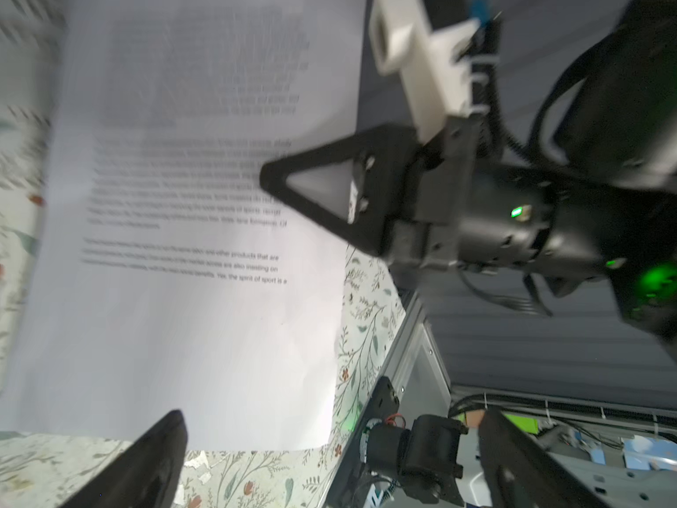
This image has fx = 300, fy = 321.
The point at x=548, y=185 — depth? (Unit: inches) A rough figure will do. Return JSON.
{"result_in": 6}
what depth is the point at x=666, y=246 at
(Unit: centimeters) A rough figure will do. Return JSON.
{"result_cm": 15}
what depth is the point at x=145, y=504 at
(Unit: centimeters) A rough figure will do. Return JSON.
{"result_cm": 8}
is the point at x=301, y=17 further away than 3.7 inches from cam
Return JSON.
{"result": true}
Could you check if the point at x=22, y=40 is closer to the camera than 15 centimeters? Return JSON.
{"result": false}
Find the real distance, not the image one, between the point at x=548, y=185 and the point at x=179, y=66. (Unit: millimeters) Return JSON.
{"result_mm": 233}
